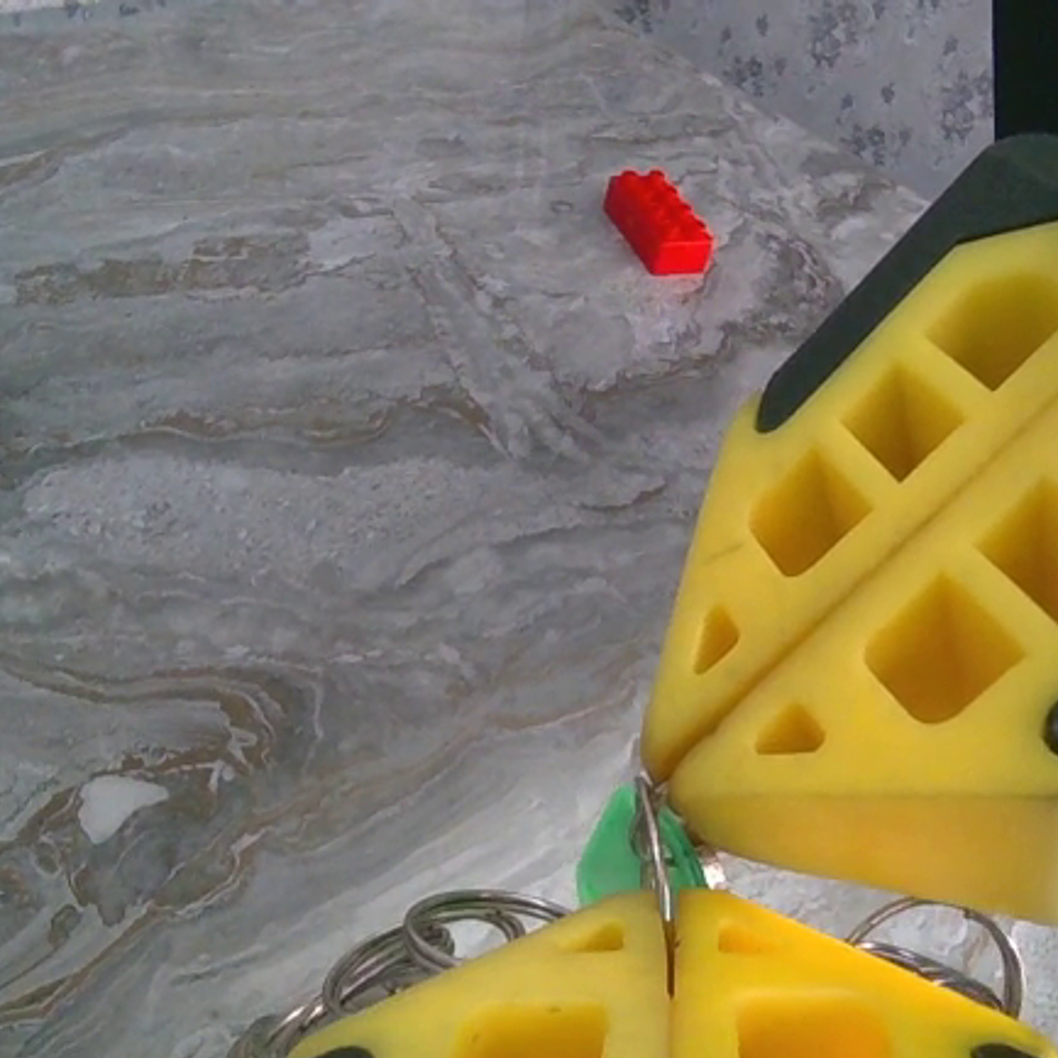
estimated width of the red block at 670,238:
3.5 centimetres
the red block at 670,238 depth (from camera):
48.1 centimetres
